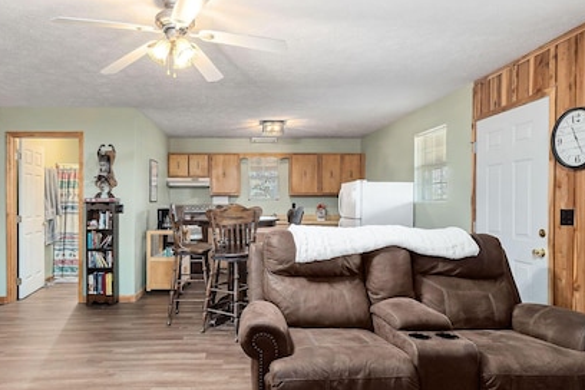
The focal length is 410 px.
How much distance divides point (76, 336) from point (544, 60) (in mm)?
4397

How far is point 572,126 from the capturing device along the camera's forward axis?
291cm

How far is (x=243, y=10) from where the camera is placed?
7.95 feet

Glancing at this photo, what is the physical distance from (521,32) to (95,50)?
3.00 metres

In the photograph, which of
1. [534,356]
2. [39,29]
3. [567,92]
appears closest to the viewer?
[534,356]

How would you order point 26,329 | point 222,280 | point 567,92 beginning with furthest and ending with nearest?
point 222,280 → point 26,329 → point 567,92

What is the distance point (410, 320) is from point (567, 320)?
795mm

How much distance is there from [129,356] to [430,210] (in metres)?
3.59

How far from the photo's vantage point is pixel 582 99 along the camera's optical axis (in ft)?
9.43

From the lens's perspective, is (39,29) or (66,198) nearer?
(39,29)

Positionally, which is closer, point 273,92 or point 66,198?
point 273,92

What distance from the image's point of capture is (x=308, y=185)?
728 cm

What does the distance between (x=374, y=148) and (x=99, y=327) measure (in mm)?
4800

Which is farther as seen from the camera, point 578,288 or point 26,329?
point 26,329

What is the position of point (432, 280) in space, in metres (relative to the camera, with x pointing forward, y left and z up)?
(2.77, -0.88, -0.55)

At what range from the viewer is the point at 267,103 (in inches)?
188

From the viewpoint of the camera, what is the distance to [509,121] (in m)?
3.57

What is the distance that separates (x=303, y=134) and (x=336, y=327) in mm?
4708

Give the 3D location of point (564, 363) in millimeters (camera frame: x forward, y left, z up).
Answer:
(2093, -1261, -794)

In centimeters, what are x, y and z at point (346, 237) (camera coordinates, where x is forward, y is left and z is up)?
(274, -33, -28)

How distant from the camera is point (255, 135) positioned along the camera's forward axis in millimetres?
6937

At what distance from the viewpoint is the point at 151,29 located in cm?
212

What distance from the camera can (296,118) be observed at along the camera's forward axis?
18.5ft
